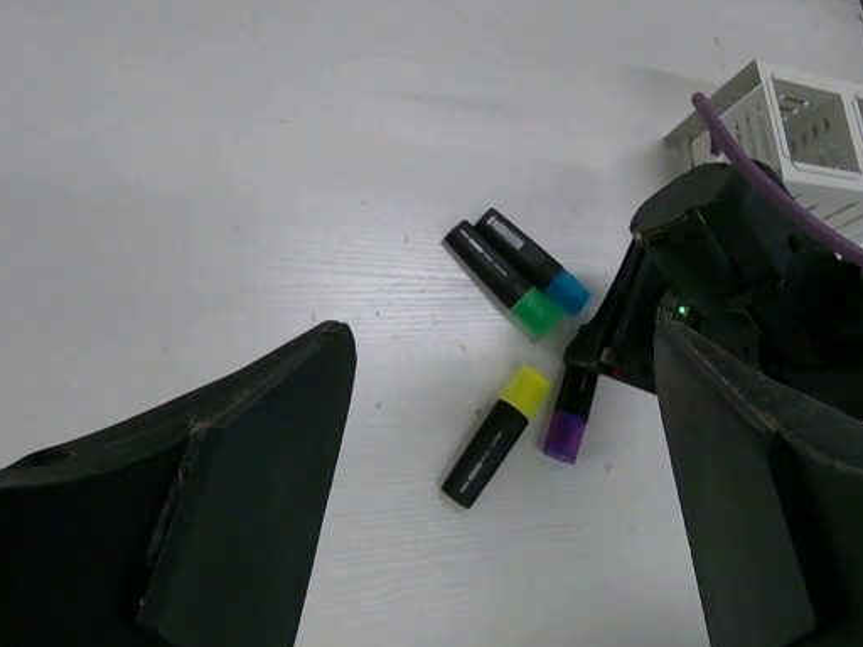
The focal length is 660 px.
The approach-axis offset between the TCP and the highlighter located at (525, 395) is 0.140 m.
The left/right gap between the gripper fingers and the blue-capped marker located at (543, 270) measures 0.019 m right.
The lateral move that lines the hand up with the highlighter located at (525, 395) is 0.005 m right.
